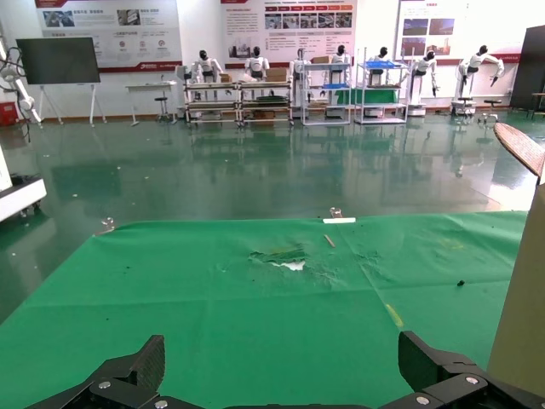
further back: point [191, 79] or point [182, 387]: Point [191, 79].
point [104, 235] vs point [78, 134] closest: Point [104, 235].
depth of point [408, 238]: 26.9in.
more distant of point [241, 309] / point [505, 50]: Point [505, 50].
